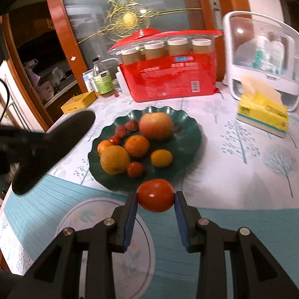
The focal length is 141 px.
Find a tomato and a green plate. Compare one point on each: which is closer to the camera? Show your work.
Tomato: pixel (155, 195), depth ≈ 11.0 cm
Green plate: pixel (192, 138), depth ≈ 26.3 cm
Compare the depths: 11.0 < 26.3
Closer to the camera: tomato
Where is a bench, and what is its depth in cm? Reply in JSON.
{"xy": [258, 161], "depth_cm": 21.2}
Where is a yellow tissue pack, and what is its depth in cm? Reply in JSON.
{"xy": [262, 112], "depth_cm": 23.4}
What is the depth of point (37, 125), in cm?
104.0
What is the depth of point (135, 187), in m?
0.218
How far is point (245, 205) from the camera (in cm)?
17.3
